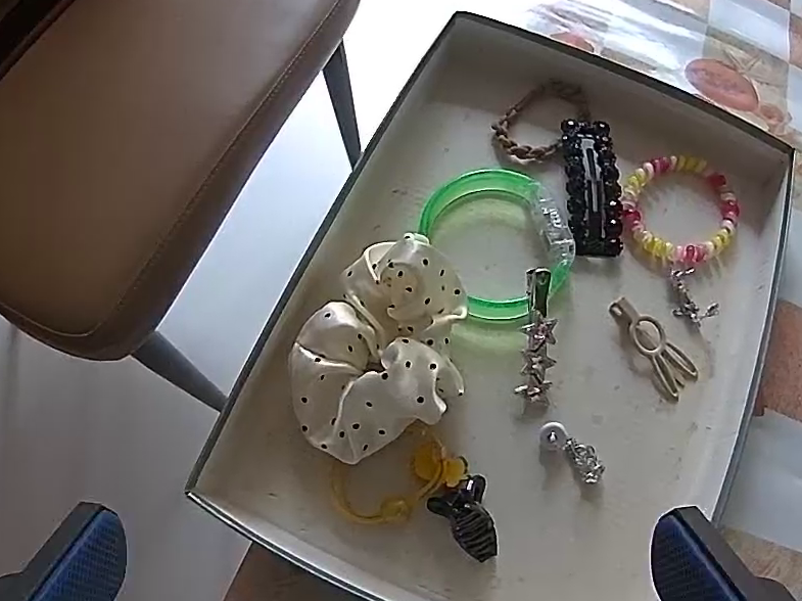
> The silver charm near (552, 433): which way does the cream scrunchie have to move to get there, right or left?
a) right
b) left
a)
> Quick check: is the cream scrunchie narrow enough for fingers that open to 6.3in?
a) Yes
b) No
a)
